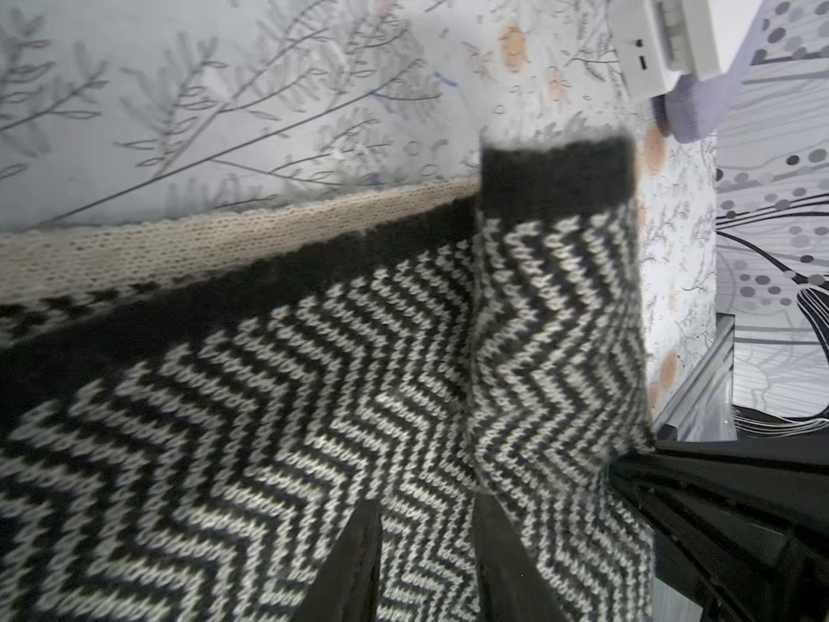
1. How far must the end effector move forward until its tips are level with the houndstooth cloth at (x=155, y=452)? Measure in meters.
About 0.01m.
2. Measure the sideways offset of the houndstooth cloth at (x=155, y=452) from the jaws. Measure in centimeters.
Left: 8cm.
